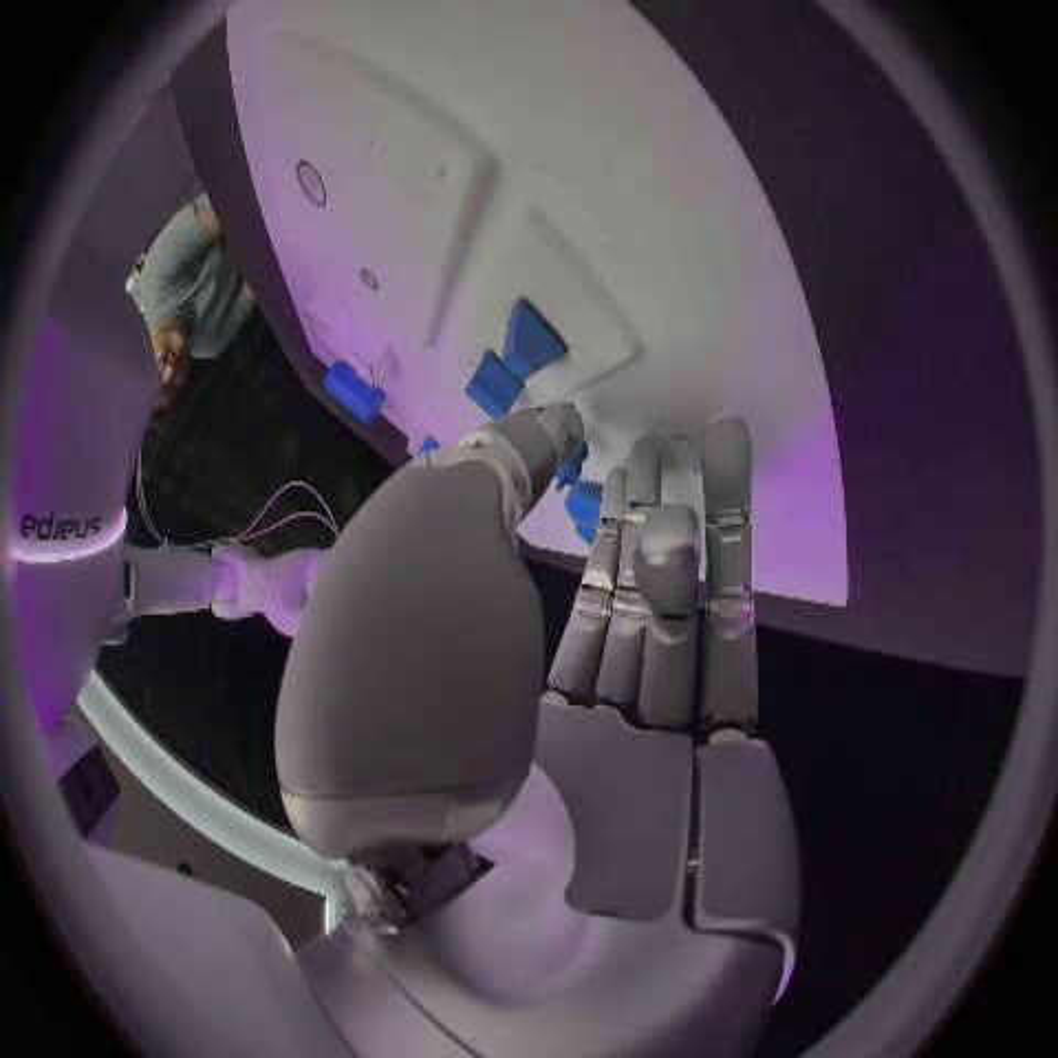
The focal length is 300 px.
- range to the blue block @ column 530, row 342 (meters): 0.095
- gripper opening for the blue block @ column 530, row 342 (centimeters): 1.9
